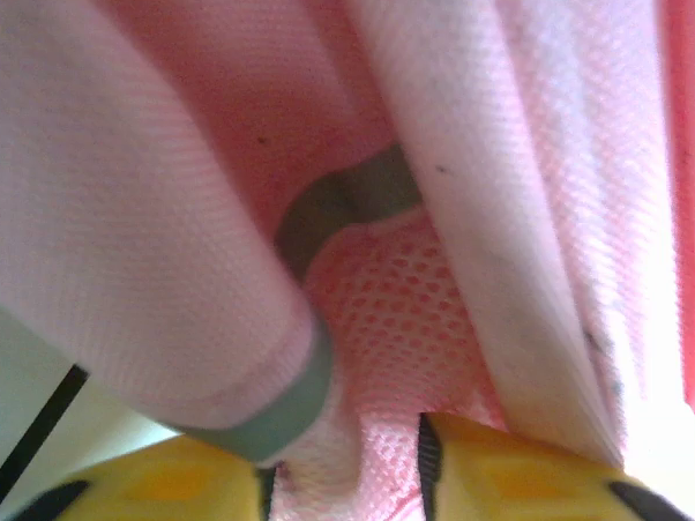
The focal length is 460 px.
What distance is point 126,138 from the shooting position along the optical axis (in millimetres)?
52

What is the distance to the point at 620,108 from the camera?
0.06m

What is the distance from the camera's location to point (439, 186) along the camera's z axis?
0.217ft

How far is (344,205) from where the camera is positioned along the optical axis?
0.08 meters

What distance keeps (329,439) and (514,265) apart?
4.2cm

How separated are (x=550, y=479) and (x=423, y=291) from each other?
3.5 cm

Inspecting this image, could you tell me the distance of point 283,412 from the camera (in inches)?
2.77

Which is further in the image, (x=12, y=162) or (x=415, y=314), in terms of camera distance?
(x=415, y=314)

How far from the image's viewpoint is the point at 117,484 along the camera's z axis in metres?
0.06

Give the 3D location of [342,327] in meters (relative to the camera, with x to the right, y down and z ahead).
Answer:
(-0.001, 0.013, 0.086)

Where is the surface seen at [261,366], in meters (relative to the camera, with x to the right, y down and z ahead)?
(-0.013, 0.015, 0.066)

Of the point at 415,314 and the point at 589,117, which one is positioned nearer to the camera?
the point at 589,117

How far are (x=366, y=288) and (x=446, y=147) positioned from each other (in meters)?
0.03

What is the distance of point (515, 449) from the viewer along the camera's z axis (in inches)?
2.88

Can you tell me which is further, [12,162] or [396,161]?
[396,161]

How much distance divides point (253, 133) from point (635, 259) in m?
0.06

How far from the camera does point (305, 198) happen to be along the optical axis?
81 millimetres

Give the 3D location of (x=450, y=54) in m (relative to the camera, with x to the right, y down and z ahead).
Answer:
(0.013, -0.025, 0.056)

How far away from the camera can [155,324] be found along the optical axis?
0.06 metres

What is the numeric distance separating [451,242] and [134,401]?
0.05 metres

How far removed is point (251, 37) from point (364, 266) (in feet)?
0.14
